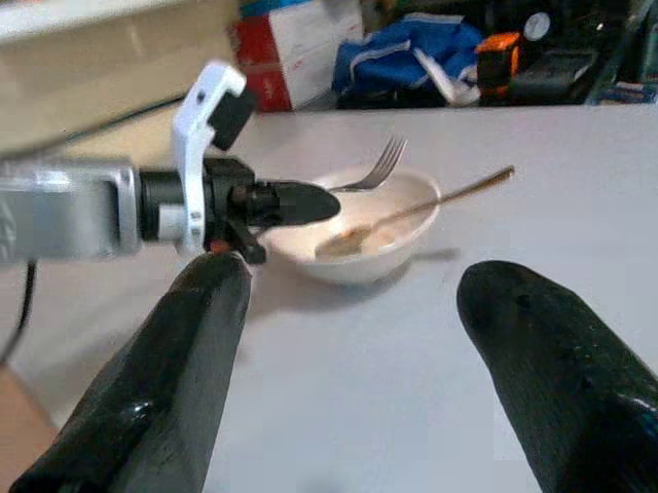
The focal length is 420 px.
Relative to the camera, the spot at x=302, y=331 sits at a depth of 34.2 centimetres.
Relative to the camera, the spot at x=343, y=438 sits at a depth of 25.5 centimetres.
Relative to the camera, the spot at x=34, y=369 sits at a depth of 39.4 centimetres.
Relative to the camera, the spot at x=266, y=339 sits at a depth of 34.5 centimetres.
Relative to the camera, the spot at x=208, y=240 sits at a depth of 27.0 centimetres.
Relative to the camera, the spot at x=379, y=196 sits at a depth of 41.2 centimetres.
